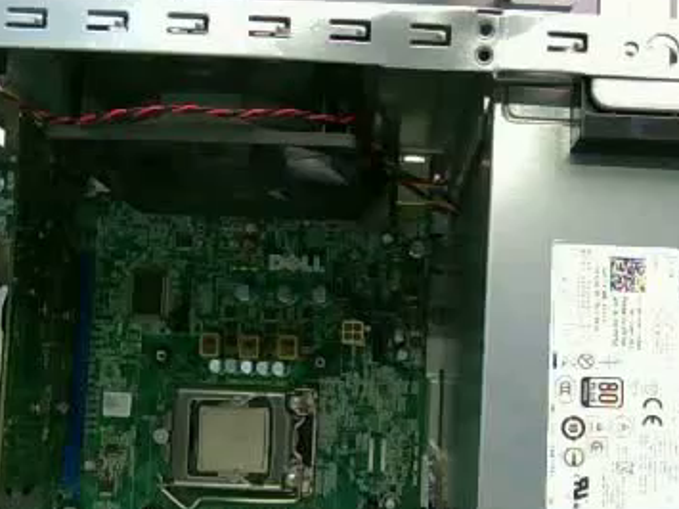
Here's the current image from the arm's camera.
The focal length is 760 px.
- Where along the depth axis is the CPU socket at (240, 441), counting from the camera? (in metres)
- 0.349 m.
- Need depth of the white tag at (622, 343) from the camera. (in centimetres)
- 21.6 cm.
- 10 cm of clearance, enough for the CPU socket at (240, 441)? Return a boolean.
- True
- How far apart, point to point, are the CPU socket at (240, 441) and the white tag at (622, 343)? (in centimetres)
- 19.3 cm.
